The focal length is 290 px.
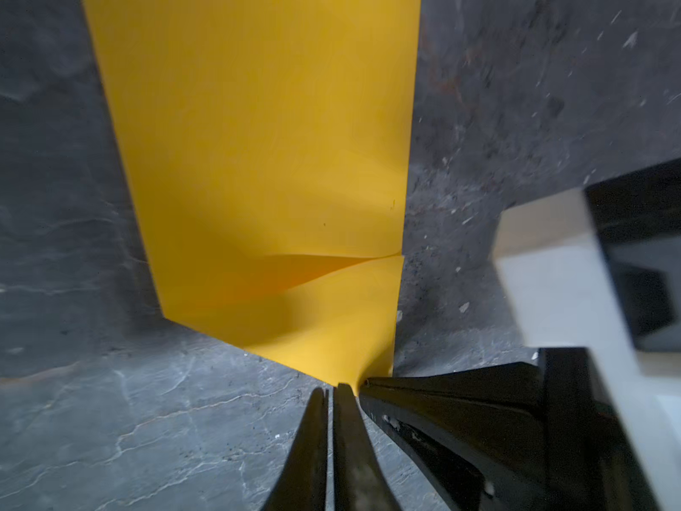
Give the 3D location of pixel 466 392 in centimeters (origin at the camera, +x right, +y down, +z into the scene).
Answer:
(5.2, 5.3, 12.3)

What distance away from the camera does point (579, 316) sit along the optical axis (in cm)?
6.6

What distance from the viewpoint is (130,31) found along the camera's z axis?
0.071m

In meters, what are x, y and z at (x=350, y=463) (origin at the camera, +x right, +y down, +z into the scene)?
(0.002, 0.043, 0.065)

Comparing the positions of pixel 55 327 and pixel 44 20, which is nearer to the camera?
pixel 44 20

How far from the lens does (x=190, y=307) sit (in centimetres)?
10.2

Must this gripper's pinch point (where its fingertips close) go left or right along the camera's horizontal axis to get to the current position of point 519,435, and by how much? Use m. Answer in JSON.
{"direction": "right", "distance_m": 0.064}

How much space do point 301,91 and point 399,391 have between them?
126 millimetres

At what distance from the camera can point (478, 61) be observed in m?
0.121

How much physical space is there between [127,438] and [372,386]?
0.105m

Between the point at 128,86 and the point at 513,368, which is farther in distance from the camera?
the point at 513,368

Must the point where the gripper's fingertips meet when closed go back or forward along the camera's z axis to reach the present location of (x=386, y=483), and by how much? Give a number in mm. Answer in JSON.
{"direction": "back", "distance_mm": 35}

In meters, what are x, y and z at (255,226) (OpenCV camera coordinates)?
(-0.031, -0.010, 0.102)

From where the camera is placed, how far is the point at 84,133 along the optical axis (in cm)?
7.4

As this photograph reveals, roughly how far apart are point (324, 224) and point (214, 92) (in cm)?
5.6

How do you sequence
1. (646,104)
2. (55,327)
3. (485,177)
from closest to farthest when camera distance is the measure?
1. (55,327)
2. (485,177)
3. (646,104)

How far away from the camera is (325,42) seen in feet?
0.301

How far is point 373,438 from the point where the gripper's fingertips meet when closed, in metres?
0.103

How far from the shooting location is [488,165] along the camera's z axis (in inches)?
5.69

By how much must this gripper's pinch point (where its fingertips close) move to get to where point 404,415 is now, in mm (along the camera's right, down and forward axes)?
(32, 20, 36)

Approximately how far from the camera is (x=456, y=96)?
0.122 meters

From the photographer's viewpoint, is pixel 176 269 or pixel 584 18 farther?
pixel 584 18

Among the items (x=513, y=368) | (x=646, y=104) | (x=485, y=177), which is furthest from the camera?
(x=646, y=104)

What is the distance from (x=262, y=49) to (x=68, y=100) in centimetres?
5.4

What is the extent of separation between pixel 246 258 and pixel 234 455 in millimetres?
92

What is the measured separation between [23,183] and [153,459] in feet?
0.346

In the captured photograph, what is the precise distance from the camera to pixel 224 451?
0.132 metres
